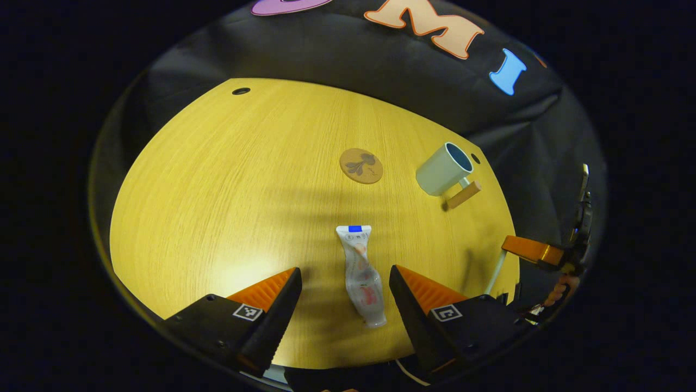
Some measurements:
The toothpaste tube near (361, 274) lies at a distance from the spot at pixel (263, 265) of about 4.8 inches.
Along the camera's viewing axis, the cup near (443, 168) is 10.5 inches out.
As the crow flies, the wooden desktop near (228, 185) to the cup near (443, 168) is 13.7 inches.
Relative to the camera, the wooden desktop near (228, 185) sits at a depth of 8.3 inches.
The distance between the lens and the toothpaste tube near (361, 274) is 7.9 inches.
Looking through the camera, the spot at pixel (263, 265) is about 7.1 inches away.
